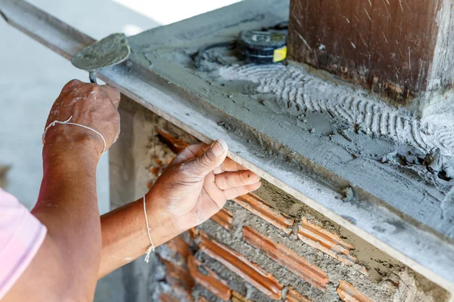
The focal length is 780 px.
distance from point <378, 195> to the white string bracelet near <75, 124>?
~37.5 cm
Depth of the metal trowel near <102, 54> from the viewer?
The depth is 103.9 cm.
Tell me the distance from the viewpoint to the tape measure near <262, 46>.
Looks like 106.8 cm.
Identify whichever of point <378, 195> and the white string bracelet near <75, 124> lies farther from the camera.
The white string bracelet near <75, 124> is deeper.
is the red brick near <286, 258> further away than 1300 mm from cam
Nope
